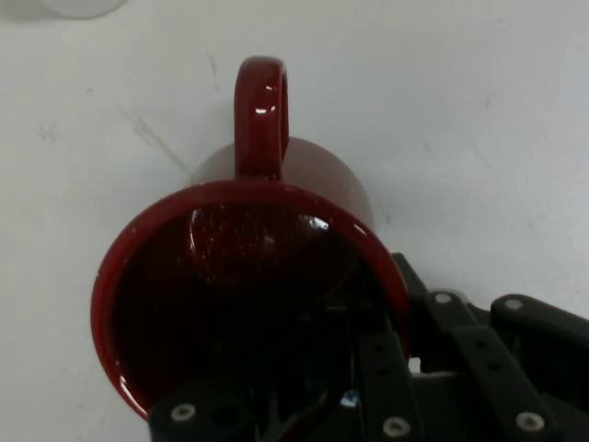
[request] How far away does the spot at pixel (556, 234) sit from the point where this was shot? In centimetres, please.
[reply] In camera coordinates, the spot at pixel (556, 234) has a depth of 25.5 centimetres.
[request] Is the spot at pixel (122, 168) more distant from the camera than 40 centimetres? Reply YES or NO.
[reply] NO
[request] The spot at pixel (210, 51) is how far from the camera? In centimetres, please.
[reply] Looking through the camera, the spot at pixel (210, 51) is about 27.6 centimetres away.
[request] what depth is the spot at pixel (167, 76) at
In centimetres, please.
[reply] Looking through the camera, the spot at pixel (167, 76) is about 28.0 centimetres away.
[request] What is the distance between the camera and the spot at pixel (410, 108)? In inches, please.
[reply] In camera coordinates, the spot at pixel (410, 108) has a depth of 10.4 inches.
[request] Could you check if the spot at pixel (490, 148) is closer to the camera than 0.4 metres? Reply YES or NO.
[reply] YES
